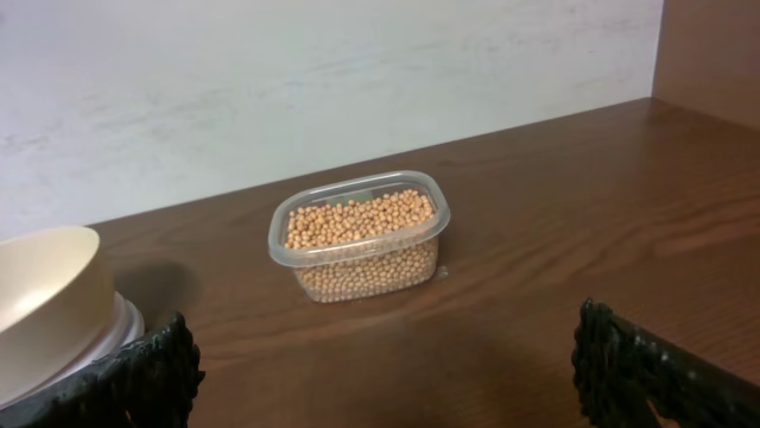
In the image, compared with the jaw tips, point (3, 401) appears lower.
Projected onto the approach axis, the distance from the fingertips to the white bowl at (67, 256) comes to 9.0in.
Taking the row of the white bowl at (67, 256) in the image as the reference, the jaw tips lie below it.
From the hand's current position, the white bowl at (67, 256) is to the left.
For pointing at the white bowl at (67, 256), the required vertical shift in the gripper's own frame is down.
